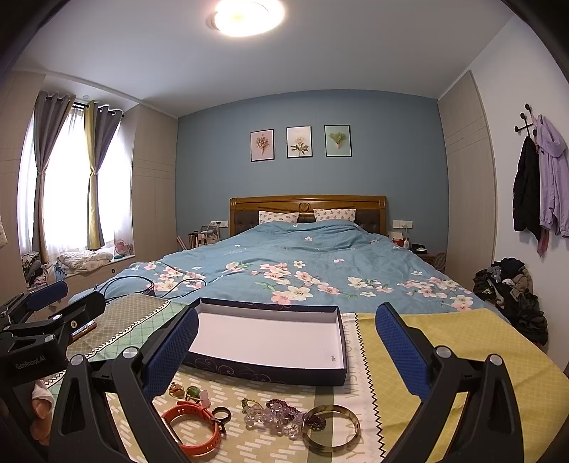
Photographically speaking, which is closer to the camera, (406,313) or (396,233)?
(406,313)

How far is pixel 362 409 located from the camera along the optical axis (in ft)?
0.616

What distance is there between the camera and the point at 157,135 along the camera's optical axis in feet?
7.411

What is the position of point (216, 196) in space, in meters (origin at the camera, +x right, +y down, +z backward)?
(-0.892, -0.646, -2.667)

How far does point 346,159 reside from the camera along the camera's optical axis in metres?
2.258

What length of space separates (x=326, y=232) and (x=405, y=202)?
107.5 centimetres

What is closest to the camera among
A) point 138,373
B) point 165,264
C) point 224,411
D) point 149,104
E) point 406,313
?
point 138,373

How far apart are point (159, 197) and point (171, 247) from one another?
2.345 feet

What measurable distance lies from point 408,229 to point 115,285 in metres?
2.665

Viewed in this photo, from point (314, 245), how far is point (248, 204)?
3.848 ft

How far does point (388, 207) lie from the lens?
88.30 inches

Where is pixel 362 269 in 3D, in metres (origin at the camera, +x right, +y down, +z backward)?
(0.396, 0.118, -1.084)

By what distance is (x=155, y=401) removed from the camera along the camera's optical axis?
7.19 inches

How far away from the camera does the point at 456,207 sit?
188.5 cm

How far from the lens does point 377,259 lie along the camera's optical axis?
3.990ft

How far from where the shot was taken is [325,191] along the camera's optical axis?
2.369 metres

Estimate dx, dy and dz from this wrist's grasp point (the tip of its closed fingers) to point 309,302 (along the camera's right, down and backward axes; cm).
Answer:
(7.3, 13.4, -52.8)

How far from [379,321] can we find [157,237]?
296.1cm

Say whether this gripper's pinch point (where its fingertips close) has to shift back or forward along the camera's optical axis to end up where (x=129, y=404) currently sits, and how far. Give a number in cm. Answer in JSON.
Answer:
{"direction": "back", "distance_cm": 9.3}

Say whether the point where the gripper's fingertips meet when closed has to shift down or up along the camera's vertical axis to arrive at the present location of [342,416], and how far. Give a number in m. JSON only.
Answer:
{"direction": "down", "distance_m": 0.151}

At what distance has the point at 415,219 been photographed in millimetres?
2190

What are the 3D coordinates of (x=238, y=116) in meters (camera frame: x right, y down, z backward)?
(-0.620, -1.694, -2.435)

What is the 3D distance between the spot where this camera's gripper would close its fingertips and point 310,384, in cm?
17.9

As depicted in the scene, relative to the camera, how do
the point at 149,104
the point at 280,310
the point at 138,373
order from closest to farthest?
1. the point at 138,373
2. the point at 280,310
3. the point at 149,104

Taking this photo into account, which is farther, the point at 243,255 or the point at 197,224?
the point at 197,224

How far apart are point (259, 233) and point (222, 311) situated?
5.412 ft

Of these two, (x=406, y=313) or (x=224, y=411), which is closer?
(x=224, y=411)
